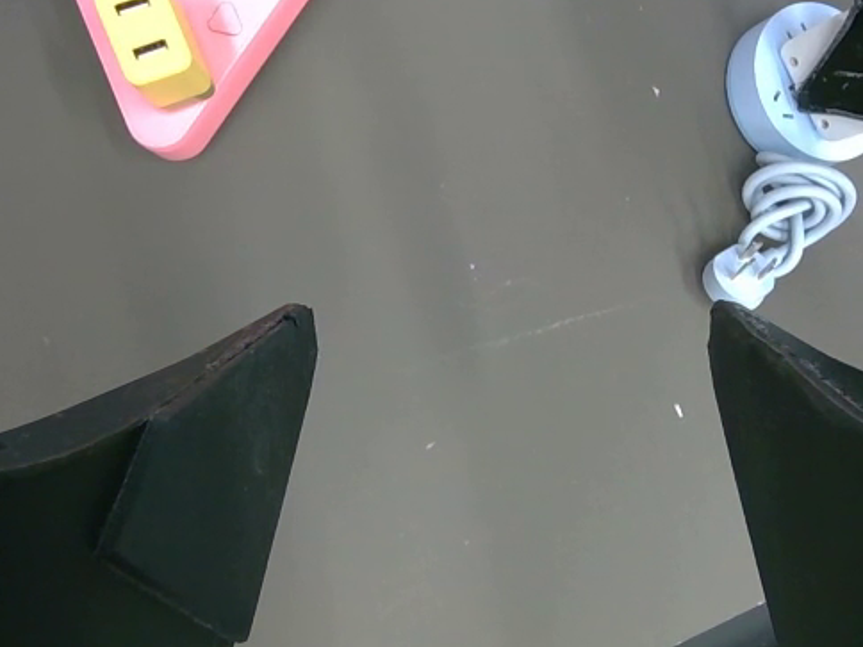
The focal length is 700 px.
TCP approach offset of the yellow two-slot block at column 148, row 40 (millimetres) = 140
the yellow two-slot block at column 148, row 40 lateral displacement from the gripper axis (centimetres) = 13.7 left
